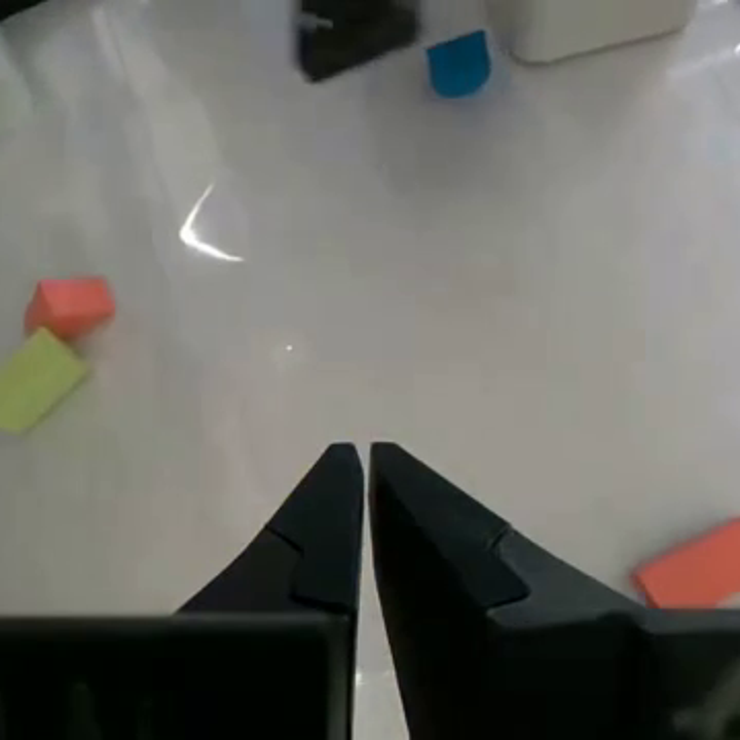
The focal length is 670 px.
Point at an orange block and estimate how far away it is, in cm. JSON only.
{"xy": [712, 568], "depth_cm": 31.7}
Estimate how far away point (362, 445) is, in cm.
38.3
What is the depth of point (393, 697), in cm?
33.6
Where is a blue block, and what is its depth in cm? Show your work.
Pixel: (455, 58)
Edges: (431, 71), (489, 60)
Size in pixels = √((489 − 431)² + (71 − 60)²) = 59 px
Actual size ≈ 3.8 cm
Depth = focal length × actual size / size in pixels = 670 × 3.8 / 59 = 43.2 cm
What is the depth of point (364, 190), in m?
0.44
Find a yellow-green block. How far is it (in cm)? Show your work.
Pixel: (44, 368)
Edges: (7, 362), (51, 408)
Size in pixels = √((51 − 7)² + (408 − 362)²) = 64 px
Actual size ≈ 3.8 cm
Depth = focal length × actual size / size in pixels = 670 × 3.8 / 64 = 39.8 cm
